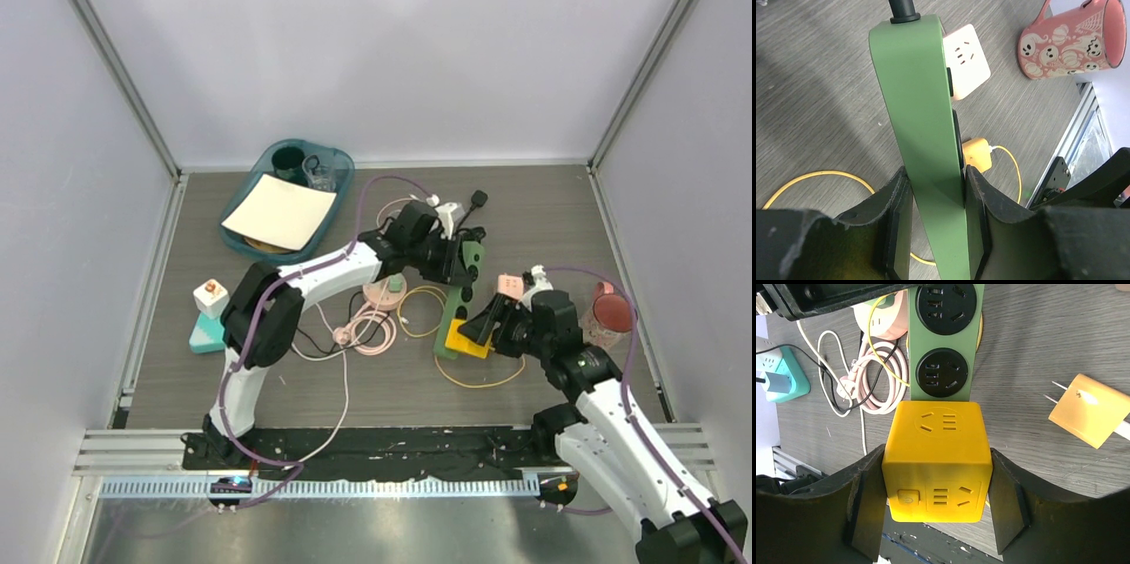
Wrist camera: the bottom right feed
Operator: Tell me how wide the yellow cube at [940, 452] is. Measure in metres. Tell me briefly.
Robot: Around 0.056 m, I'd say.
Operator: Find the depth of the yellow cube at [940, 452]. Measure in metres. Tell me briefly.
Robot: Depth: 0.120 m.
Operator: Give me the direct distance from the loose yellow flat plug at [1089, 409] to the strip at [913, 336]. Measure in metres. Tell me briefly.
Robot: ~0.134 m
